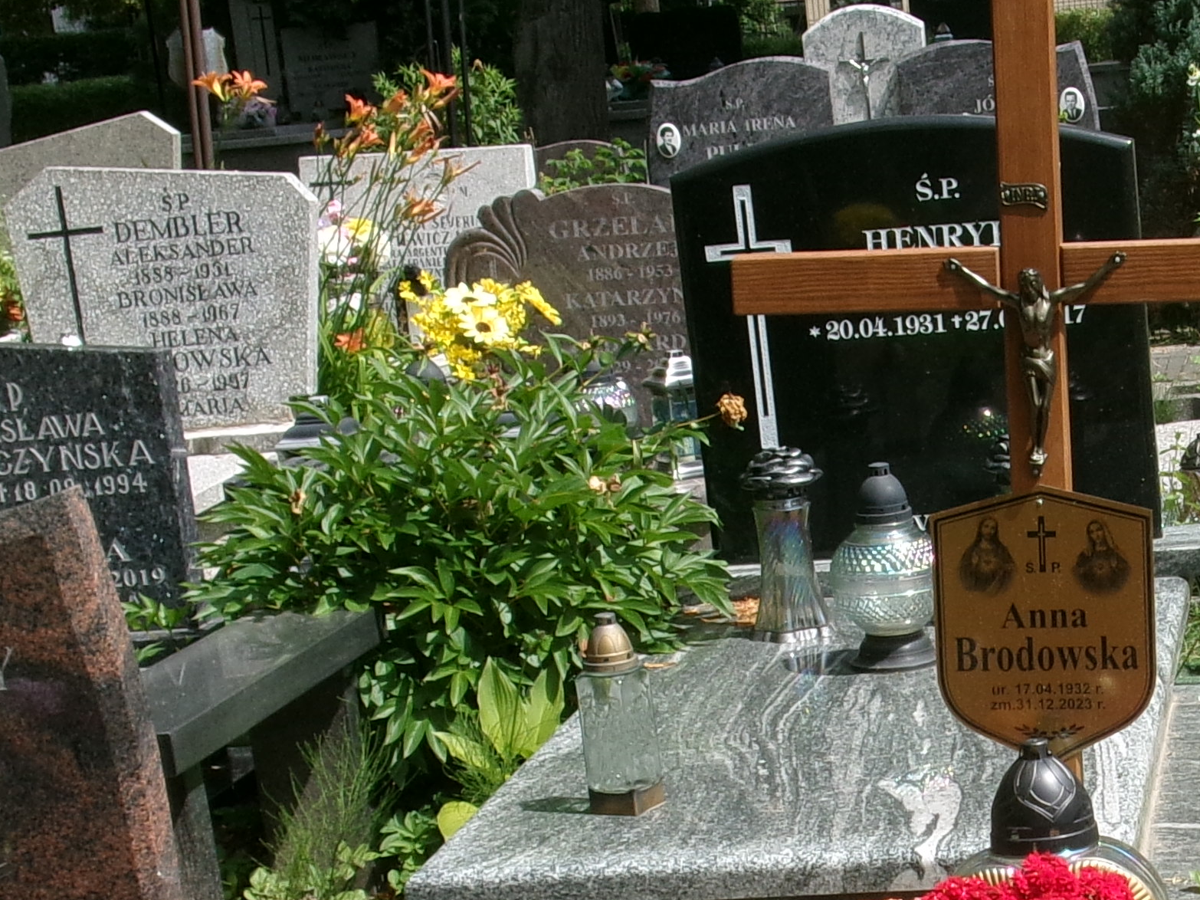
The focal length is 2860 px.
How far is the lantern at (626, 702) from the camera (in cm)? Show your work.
Endpoints: (607, 613), (630, 816)
True span ~ 28.4 cm
Apparent span = sqrt((630 - 607)**2 + (816 - 613)**2) = 204 px
Depth = focal length * true span / apparent span = 2860 * 28.4 / 204 = 398.2 cm
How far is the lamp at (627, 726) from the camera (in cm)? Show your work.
Endpoints: (613, 615), (627, 815)
True span ~ 28.0 cm
Apparent span = sqrt((627 - 613)**2 + (815 - 615)**2) = 200 px
Depth = focal length * true span / apparent span = 2860 * 28.0 / 200 = 400.4 cm
